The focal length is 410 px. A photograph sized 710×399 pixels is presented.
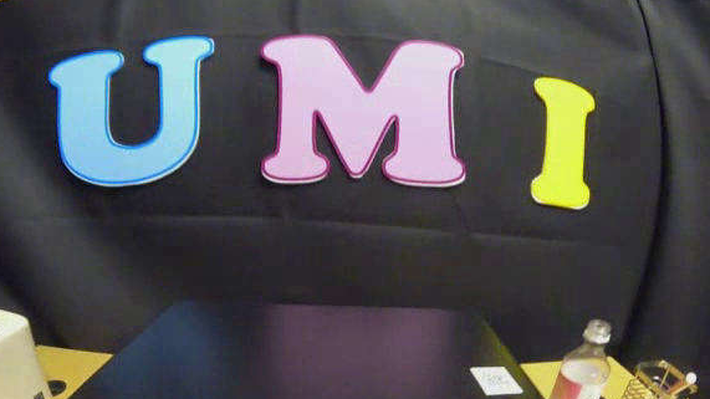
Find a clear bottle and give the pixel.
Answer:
(581, 382)

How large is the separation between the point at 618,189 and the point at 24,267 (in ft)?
4.169

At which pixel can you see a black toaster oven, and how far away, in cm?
(307,377), 24.1 cm

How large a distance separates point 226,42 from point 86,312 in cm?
66.3

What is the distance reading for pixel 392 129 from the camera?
72.6 centimetres

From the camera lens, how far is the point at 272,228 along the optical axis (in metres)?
0.710

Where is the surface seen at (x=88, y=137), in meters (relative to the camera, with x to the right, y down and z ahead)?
(-0.478, -0.163, 0.641)

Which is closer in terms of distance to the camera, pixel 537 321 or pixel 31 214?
pixel 31 214

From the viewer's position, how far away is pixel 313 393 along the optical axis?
0.725 ft

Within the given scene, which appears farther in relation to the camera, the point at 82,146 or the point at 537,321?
the point at 537,321

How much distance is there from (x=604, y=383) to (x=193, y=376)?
419 millimetres

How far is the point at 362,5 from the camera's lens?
2.280 ft

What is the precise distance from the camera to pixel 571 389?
353mm

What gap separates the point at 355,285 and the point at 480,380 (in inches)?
19.78

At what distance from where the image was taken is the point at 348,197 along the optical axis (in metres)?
0.722

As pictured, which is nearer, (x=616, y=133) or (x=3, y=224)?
(x=3, y=224)

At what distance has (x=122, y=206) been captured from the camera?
26.25 inches

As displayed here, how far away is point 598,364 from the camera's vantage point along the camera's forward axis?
0.353 metres

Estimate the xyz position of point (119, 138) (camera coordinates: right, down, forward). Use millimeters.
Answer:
(-417, -152, 658)
